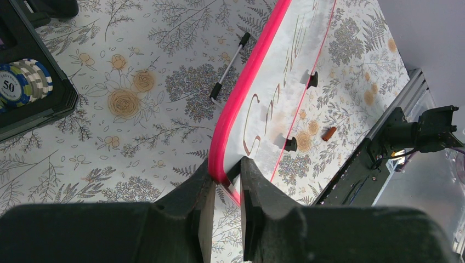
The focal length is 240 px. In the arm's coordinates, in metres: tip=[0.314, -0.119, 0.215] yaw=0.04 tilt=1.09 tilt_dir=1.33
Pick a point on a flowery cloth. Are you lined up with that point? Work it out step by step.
Flowery cloth: at (142, 51)
Spot straight below the gripper: (161, 166)
Offset right in the picture ≈ -0.036 m
Offset up in the picture ≈ 0.159 m
Picture right, in the arm's axes = (cos(yaw), sin(yaw)) = (cos(0.04), sin(0.04)) = (0.999, 0.040)
Picture up, in the arm's axes = (-sin(yaw), cos(yaw)) = (-0.040, 0.999)
Move = offset right × picture right + offset up × picture up = -0.036 × (0.999, 0.040) + 0.159 × (-0.040, 0.999) = (-0.042, 0.157) m
Goal = tip + move = (0.314, -0.119) + (-0.042, 0.157) = (0.272, 0.038) m
Distance to move = √((-0.042)² + 0.157²) = 0.163 m
Lined up (within 0.02 m)? 0.163 ≥ 0.02, so no
